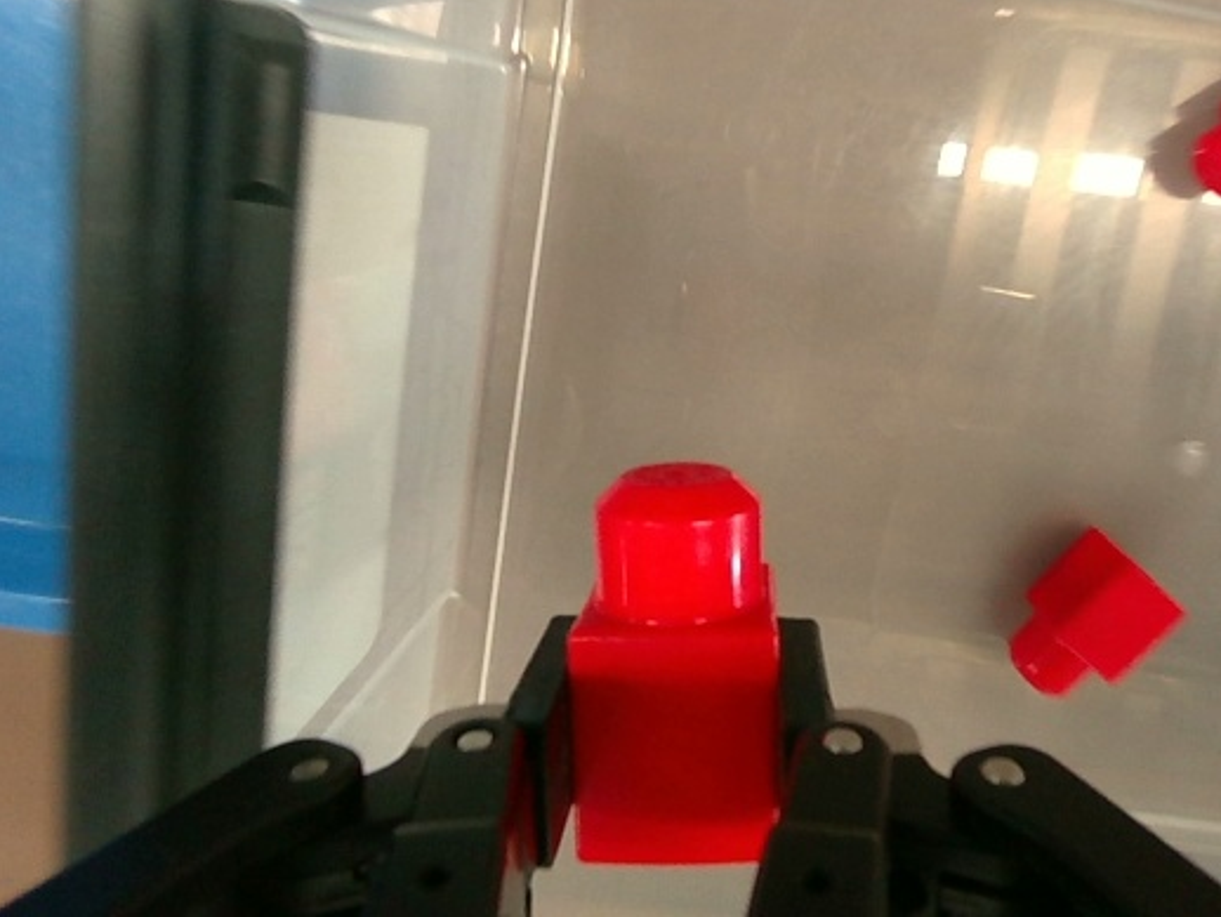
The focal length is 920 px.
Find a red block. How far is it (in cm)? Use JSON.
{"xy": [675, 632], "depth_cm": 13.3}
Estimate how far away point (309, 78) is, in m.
0.148
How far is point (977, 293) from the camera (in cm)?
32.5
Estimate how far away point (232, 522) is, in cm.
15.7
